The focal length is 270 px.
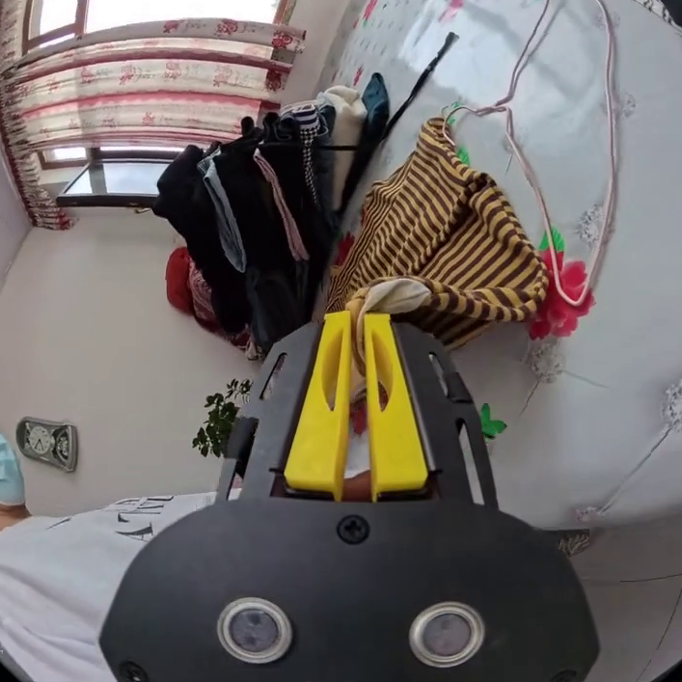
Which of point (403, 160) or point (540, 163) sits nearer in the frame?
point (540, 163)

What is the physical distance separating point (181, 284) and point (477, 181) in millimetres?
1651

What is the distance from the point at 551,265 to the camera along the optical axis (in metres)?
0.18

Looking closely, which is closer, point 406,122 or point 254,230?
point 406,122

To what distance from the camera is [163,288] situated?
159.8 centimetres

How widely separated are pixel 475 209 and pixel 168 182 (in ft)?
2.08

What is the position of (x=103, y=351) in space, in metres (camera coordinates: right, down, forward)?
(-1.467, 0.099, 1.296)

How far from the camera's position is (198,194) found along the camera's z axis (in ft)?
1.74

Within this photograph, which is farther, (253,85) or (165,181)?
(253,85)

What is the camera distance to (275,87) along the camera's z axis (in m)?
1.09

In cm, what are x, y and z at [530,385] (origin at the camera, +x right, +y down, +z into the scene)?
(16.4, 4.2, 20.1)

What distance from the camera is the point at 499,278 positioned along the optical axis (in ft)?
0.77

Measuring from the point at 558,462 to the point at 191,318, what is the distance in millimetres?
1891

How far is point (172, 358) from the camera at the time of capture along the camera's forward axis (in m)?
1.50

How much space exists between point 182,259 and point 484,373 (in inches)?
66.71

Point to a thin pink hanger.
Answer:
[598, 166]

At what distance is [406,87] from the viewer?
393 millimetres

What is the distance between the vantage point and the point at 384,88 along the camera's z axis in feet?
1.55
